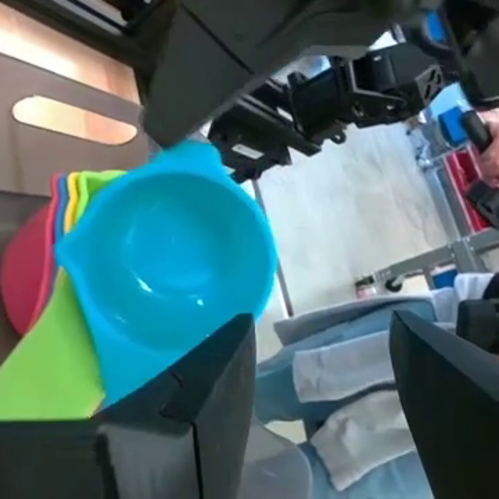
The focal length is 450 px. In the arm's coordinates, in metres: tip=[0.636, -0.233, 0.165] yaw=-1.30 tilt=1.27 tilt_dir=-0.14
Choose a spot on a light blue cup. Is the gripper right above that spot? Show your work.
Light blue cup: pixel (168, 257)
Spot straight below the gripper: (6, 453)
Offset right in the picture ≈ -0.019 m (measured parallel to the ground, though from here the point appears right of the landing spot)
Offset up in the picture ≈ 0.034 m
Picture right, in the arm's axes = (cos(yaw), sin(yaw)) = (cos(-1.30), sin(-1.30)) = (0.267, -0.964)
Picture up, in the arm's axes = (-sin(yaw), cos(yaw)) = (0.964, 0.267)
Move = offset right × picture right + offset up × picture up = -0.019 × (0.267, -0.964) + 0.034 × (0.964, 0.267) = (0.028, 0.027) m
Target = tip + move = (0.636, -0.233) + (0.028, 0.027) = (0.664, -0.206) m
Length of the move = √(0.028² + 0.027²) = 0.039 m
Lined up (within 0.02 m)? 0.039 ≥ 0.02, so no
